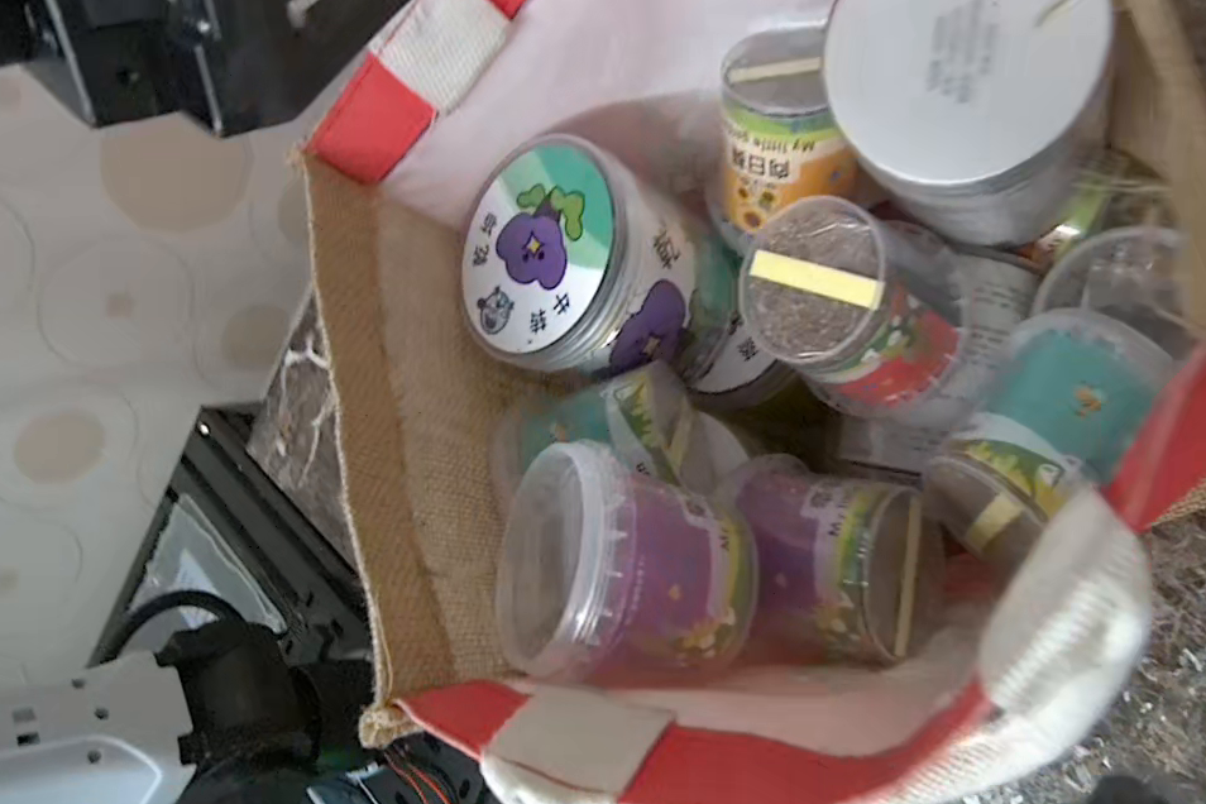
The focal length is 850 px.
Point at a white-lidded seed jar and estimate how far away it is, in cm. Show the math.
Position in the image: (974, 10)
Edges: (824, 50), (1109, 85)
Size in the image = √((1109 − 824)² + (85 − 50)²) = 287 px
Actual size ≈ 8.3 cm
Distance = focal length × actual size / size in the image = 850 × 8.3 / 287 = 24.6 cm
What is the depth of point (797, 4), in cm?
31.8
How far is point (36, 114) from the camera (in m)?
0.548
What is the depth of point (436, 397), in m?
0.302
